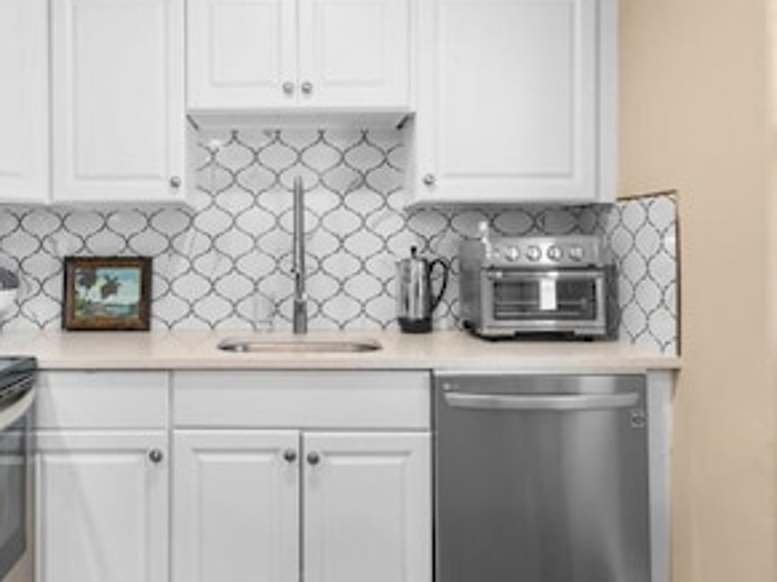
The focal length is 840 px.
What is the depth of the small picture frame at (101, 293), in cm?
306.2
